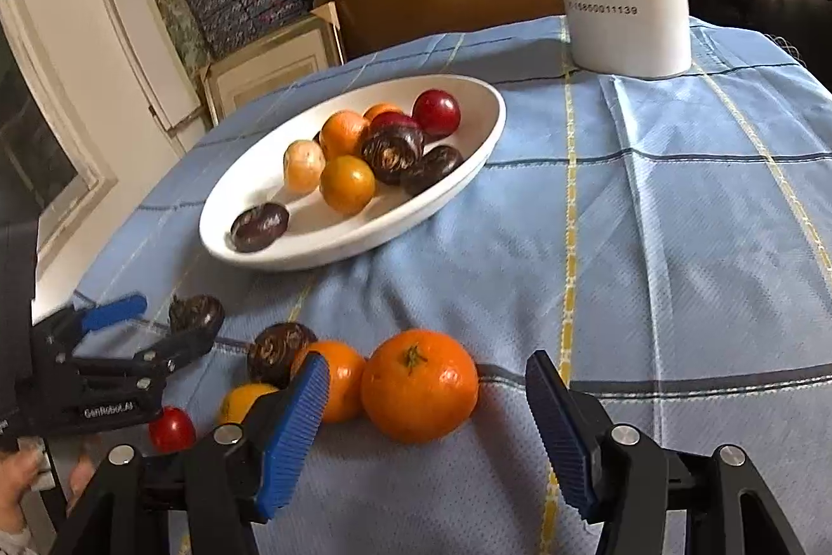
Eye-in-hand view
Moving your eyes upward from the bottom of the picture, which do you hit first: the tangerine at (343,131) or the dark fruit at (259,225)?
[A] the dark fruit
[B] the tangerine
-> A
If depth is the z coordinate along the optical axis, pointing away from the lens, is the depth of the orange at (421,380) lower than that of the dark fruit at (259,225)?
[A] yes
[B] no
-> A
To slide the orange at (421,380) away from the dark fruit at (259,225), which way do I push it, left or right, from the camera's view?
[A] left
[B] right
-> B
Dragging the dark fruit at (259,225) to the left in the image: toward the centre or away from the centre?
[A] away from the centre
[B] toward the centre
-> A
